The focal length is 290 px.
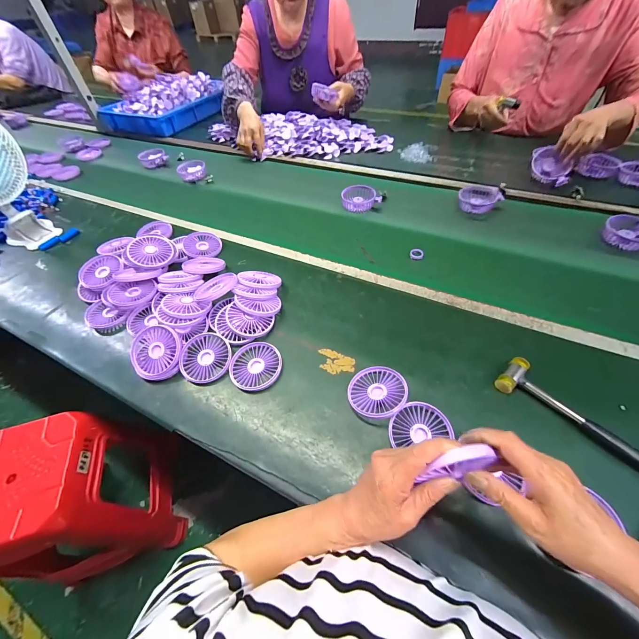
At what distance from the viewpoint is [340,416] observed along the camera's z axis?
44.2cm

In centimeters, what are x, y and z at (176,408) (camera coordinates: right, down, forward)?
(-23.3, 14.4, 47.2)

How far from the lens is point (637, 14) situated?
66.1 cm

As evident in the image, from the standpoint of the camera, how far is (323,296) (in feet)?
1.922

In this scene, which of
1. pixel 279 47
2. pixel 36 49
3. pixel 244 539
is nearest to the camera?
pixel 244 539

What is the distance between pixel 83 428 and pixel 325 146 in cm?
106.7

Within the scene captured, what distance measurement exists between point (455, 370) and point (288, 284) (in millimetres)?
354

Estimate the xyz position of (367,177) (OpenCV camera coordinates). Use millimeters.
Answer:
(133, -397, 809)

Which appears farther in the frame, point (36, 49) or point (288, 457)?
point (36, 49)

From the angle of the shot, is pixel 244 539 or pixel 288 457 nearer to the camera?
pixel 244 539

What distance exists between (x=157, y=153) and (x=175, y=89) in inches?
13.88

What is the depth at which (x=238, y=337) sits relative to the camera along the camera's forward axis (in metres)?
0.522

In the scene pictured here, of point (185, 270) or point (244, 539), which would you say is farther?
point (185, 270)

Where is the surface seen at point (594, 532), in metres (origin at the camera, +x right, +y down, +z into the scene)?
(0.214, 0.165, 0.225)

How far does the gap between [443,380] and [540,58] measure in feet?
3.148

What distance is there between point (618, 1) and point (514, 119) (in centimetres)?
26.5

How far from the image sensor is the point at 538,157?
2.418 feet

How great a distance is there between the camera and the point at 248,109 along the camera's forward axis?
0.945 meters

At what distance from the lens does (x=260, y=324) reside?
0.534 meters

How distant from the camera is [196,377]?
0.495 m

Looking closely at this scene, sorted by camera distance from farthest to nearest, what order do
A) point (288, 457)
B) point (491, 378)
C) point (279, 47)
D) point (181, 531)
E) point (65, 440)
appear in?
point (279, 47) → point (181, 531) → point (65, 440) → point (491, 378) → point (288, 457)

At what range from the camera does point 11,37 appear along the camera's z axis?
162.7cm

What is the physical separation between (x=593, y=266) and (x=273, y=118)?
1146 mm
